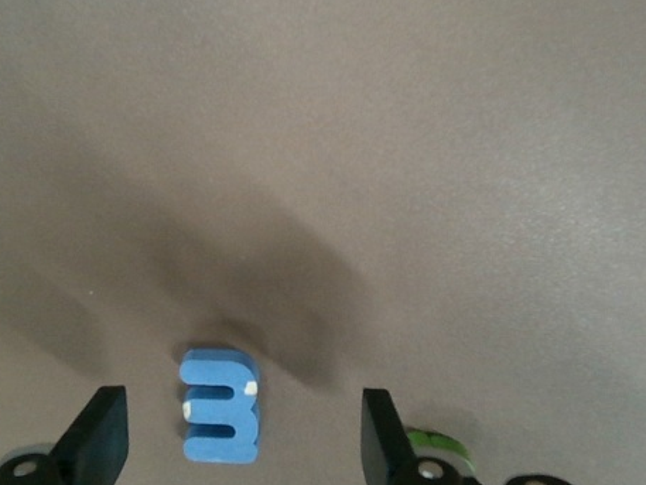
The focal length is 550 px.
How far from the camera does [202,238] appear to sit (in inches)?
6.35

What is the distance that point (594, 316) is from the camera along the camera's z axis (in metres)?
0.171

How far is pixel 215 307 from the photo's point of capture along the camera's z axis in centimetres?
16.7

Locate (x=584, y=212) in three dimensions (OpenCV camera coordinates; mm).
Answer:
(74, -9, 162)

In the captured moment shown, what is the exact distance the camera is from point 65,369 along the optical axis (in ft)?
0.565

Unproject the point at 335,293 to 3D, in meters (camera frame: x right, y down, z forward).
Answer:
(0.004, 0.015, 0.167)

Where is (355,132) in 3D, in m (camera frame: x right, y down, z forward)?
(0.009, -0.031, 0.154)

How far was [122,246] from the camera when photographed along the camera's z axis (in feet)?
0.529

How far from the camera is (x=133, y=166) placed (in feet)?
0.507

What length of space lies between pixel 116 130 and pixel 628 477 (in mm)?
194

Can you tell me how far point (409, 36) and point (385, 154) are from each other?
3.2cm

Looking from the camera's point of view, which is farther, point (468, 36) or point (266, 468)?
point (266, 468)

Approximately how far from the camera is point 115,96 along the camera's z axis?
0.149 metres

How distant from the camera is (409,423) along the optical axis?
18.0 cm

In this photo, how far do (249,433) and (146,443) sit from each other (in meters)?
0.038

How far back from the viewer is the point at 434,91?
152mm

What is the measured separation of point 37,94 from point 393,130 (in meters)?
0.102

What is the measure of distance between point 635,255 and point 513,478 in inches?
3.39

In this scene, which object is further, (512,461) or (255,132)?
(512,461)

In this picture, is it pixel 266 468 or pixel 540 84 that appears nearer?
pixel 540 84

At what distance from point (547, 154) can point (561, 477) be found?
10.6 cm
